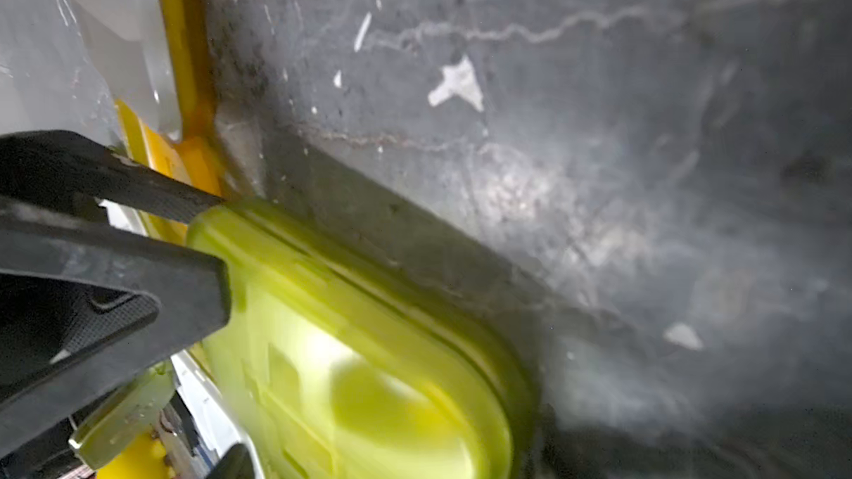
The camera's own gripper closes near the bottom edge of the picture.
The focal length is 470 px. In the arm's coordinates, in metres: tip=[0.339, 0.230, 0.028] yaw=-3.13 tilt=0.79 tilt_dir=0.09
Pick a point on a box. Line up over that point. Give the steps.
Box: at (365, 394)
Spot straight below the gripper: (397, 465)
Offset right in the image ≈ -0.009 m
Offset up in the image ≈ 0.012 m
Image right, in the arm's axes = (cos(yaw), sin(yaw)) = (cos(-3.13), sin(-3.13)) = (-1.000, -0.012)
Image up, in the arm's axes = (-sin(yaw), cos(yaw)) = (0.012, -1.000)
Move = offset right × image right + offset up × image up = -0.009 × (-1.000, -0.012) + 0.012 × (0.012, -1.000) = (0.009, -0.012) m
Goal = tip + move = (0.339, 0.230) + (0.009, -0.012) = (0.348, 0.218) m
Distance to move = √(0.009² + (-0.012)²) = 0.015 m
Lined up already (within 0.02 m)? 0.015 < 0.02, so yes
